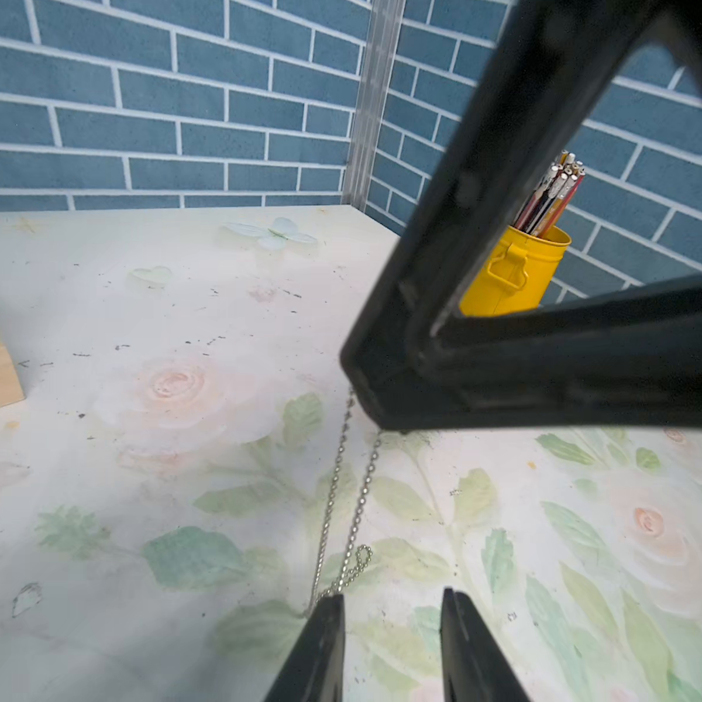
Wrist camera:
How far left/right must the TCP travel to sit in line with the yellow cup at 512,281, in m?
0.126 m to the right

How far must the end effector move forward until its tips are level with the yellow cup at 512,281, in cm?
Around 34.5 cm

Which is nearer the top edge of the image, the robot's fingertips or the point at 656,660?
The robot's fingertips

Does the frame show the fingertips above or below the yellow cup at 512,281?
Below

